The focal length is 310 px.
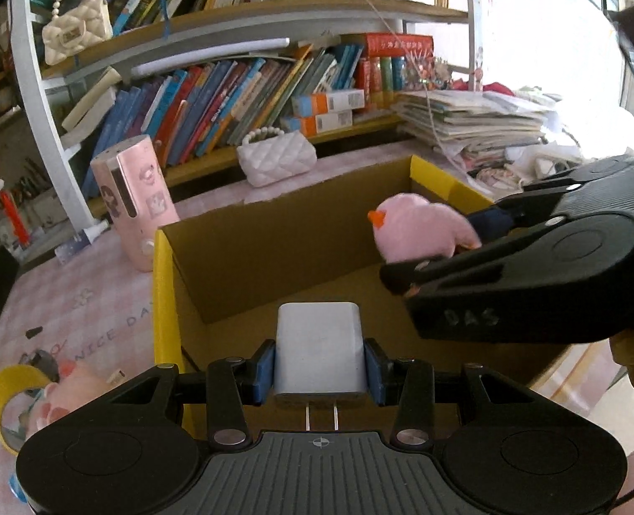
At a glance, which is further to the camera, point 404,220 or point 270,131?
point 270,131

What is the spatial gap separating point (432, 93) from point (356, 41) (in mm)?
243

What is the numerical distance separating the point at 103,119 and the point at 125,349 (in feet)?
1.50

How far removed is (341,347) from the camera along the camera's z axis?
130 mm

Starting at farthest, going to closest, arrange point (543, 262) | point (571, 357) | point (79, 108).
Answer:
point (79, 108)
point (571, 357)
point (543, 262)

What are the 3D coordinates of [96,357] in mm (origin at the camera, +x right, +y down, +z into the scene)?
(-244, 107, 268)

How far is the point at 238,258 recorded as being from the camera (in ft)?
0.87

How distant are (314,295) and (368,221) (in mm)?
92

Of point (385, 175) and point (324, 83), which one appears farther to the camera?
point (324, 83)

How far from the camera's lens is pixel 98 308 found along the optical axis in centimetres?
32.8

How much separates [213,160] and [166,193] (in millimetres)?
234

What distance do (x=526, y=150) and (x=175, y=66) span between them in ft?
2.18

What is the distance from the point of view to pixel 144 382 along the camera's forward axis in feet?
0.26

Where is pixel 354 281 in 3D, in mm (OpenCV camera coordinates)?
(39, 25, 325)

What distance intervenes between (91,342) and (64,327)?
73 millimetres

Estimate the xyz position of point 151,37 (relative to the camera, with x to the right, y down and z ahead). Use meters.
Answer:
(-0.288, -0.387, 0.386)

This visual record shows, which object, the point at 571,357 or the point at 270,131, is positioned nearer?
the point at 571,357

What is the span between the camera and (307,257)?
0.971 ft

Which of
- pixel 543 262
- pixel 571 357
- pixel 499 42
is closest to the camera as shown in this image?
pixel 543 262

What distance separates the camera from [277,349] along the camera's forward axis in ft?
0.43

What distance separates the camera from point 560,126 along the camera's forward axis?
0.50m

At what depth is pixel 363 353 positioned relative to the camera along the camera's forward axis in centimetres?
12.9

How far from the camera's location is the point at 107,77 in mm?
400
